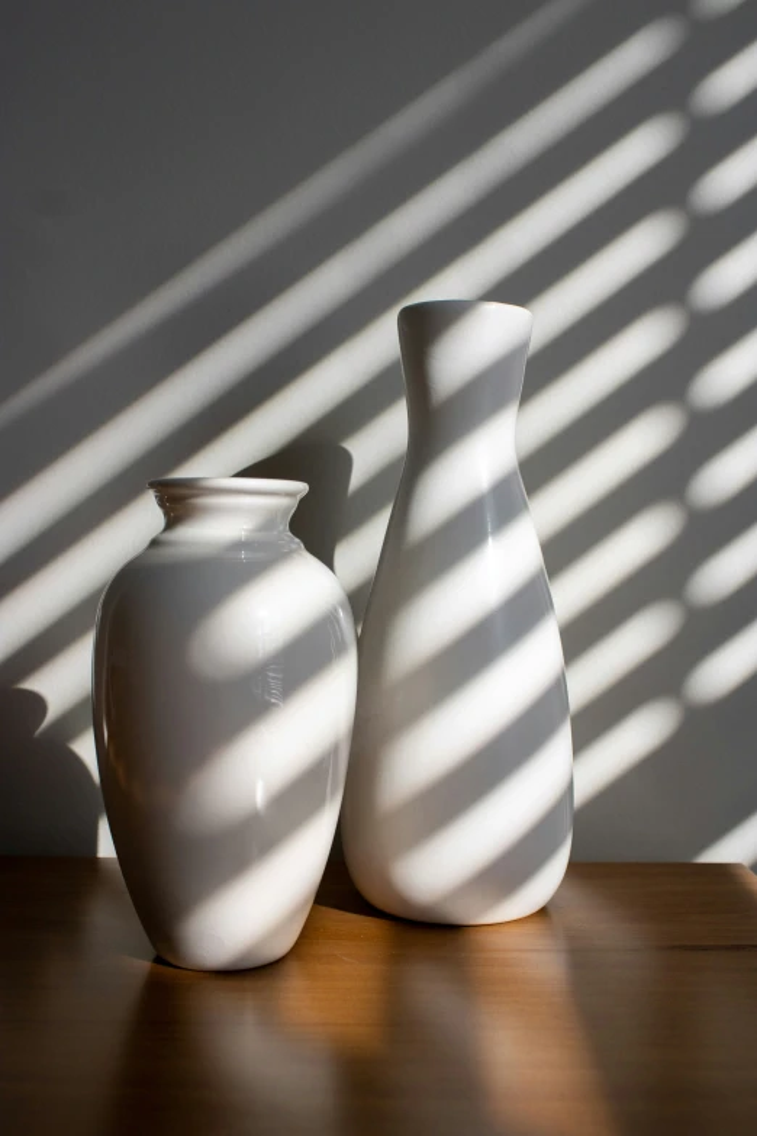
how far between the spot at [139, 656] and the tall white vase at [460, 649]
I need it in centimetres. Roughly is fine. ~15 centimeters
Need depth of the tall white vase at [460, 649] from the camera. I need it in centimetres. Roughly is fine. ~73 centimeters
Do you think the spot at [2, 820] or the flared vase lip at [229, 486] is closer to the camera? the flared vase lip at [229, 486]
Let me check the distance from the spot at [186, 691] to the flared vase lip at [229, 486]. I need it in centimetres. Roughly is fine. ~9 centimeters
